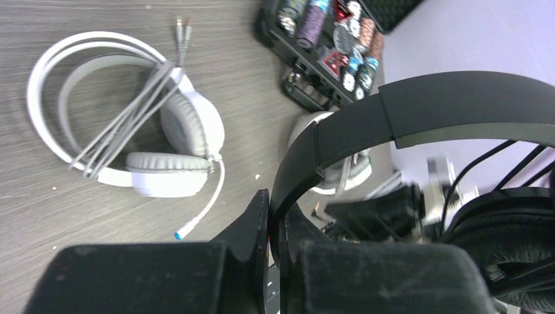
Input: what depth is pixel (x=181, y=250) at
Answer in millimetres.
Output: The depth is 33 millimeters.
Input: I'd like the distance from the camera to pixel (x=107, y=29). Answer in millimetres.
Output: The depth is 360 millimeters.
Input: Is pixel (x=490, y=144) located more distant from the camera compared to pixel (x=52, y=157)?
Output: Yes.
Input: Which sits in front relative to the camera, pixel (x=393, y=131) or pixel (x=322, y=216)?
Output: Pixel (x=393, y=131) is closer.
